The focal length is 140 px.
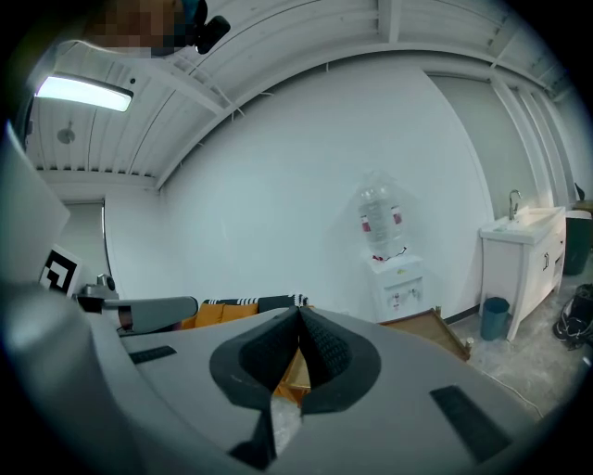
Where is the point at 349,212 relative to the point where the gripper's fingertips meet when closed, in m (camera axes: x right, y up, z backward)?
(0.389, 0.242, -0.900)

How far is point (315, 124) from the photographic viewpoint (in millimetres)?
1024

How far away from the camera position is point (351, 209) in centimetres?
100.1

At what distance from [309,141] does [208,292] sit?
2126 millimetres

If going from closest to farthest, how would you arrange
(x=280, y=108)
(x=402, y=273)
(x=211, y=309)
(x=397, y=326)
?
(x=397, y=326) → (x=402, y=273) → (x=280, y=108) → (x=211, y=309)

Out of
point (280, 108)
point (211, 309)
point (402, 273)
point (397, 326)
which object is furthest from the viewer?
point (211, 309)

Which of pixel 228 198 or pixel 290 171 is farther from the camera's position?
pixel 228 198

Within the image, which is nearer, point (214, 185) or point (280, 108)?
point (280, 108)

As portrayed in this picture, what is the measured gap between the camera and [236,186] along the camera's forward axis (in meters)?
1.342

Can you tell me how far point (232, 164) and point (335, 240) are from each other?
1347mm

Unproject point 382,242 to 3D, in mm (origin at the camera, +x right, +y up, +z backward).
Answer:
(482, -26, -741)

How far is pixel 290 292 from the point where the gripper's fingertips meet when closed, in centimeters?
122.6

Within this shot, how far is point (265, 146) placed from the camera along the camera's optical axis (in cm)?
119.9

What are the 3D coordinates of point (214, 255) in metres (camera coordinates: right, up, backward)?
(-1.016, -0.211, -1.526)

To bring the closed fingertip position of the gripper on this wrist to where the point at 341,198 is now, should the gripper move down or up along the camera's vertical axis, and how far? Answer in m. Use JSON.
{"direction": "up", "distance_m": 0.351}

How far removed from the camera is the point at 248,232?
52.45 inches

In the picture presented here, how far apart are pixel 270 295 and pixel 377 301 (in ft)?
3.182

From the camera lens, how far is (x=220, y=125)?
1.397 m

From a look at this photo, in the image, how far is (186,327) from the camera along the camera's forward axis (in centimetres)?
129.0

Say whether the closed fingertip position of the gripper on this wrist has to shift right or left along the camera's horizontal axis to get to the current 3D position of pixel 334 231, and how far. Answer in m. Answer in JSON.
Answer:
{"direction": "right", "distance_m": 0.278}

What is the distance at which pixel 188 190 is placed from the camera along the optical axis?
1.651 metres

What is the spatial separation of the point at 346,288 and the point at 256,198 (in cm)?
112.7

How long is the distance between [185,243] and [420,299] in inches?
104.41

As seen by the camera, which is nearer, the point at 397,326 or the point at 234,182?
the point at 397,326

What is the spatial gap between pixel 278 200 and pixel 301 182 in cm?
25.8

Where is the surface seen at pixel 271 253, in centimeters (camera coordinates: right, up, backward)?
(-25.8, -14.5, -126.8)

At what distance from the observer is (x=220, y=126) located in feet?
4.605
